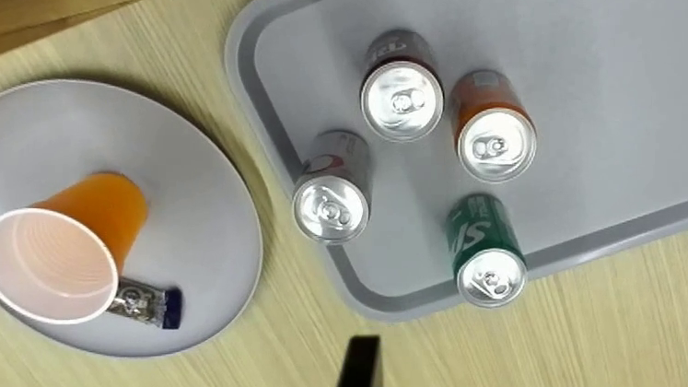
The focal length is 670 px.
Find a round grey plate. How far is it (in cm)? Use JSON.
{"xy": [60, 130], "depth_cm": 54.5}
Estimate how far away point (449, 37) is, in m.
0.52
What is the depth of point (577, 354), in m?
0.69
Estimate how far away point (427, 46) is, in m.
0.52
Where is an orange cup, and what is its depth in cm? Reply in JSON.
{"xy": [56, 245], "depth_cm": 49.4}
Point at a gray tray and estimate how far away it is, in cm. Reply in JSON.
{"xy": [634, 44], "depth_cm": 53.2}
